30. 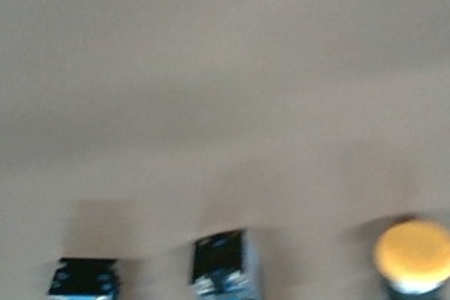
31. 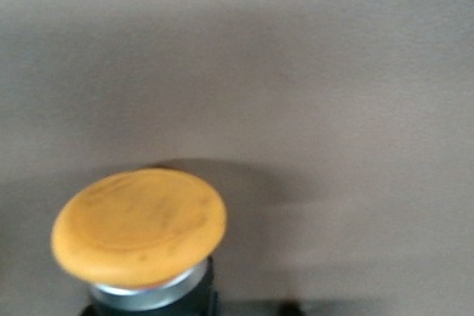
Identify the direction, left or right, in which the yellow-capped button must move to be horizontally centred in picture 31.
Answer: right
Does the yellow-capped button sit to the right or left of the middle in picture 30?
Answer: right
